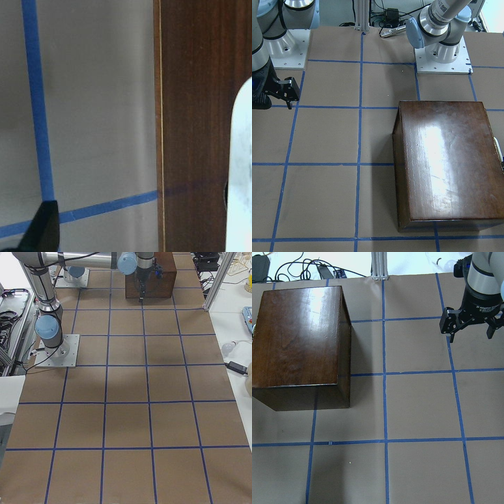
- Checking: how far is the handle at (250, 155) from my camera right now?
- 11.8 cm
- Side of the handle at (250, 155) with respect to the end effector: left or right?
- right
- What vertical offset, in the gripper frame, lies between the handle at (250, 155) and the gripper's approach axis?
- up by 3.9 cm
